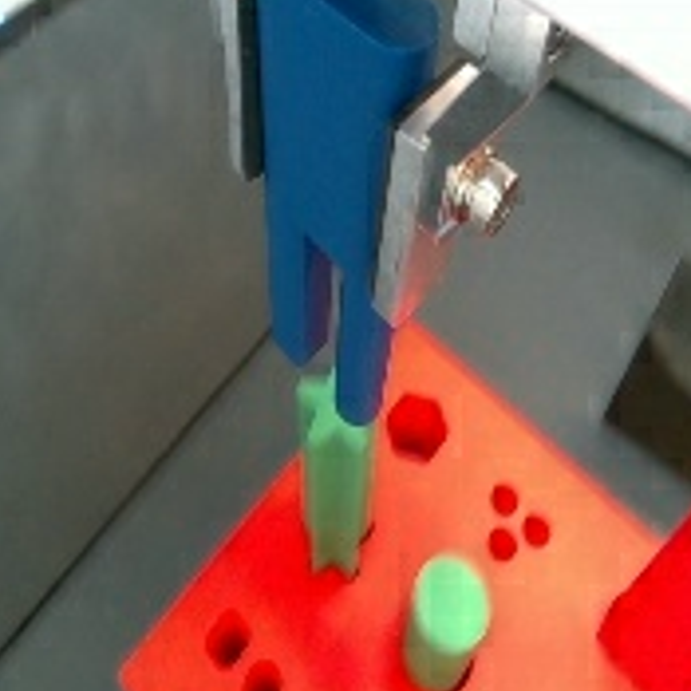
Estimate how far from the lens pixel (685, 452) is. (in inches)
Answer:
Around 15.8 inches
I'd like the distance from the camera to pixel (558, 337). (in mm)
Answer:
Around 465 millimeters
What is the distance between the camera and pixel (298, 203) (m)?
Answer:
Around 0.151 meters
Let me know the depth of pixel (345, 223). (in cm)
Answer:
Around 14.2 centimeters
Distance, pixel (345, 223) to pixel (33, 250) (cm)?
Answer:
Around 28.0 centimeters
